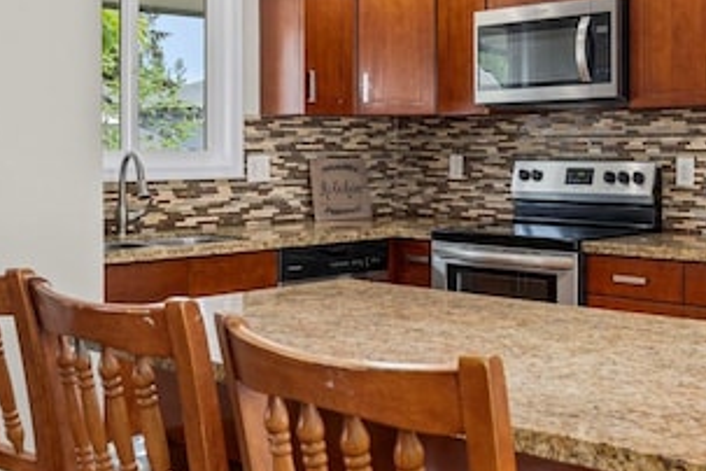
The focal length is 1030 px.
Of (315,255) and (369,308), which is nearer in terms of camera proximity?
(369,308)

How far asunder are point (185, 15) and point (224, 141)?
57 centimetres

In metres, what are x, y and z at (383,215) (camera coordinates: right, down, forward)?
(0.16, -0.10, 5.15)

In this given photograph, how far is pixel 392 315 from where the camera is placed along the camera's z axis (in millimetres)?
2073

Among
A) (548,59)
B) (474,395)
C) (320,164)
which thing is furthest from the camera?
(320,164)

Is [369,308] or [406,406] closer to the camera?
[406,406]

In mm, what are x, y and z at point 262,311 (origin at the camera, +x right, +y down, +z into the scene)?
(-181, 153, 2155)

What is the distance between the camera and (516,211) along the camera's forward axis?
4648 millimetres

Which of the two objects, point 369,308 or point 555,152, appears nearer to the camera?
point 369,308

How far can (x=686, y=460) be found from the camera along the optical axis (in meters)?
1.06

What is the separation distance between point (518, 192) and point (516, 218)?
0.12 metres

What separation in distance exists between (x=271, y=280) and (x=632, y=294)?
1.37 metres

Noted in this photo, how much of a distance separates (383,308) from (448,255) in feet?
6.45

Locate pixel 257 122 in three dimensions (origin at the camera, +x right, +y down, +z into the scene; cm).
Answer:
(-42, -51, 467)

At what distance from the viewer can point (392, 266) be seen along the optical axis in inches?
176

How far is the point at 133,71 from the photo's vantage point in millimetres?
4396

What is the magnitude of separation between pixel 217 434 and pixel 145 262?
7.54 feet

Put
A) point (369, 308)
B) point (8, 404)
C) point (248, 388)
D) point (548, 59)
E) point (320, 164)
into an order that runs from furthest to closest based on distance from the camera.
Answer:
point (320, 164)
point (548, 59)
point (369, 308)
point (8, 404)
point (248, 388)

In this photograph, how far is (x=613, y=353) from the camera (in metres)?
1.65

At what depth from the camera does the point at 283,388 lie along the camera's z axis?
1.13m

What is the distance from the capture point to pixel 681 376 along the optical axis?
146cm

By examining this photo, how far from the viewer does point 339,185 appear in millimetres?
4922

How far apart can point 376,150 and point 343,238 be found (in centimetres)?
99
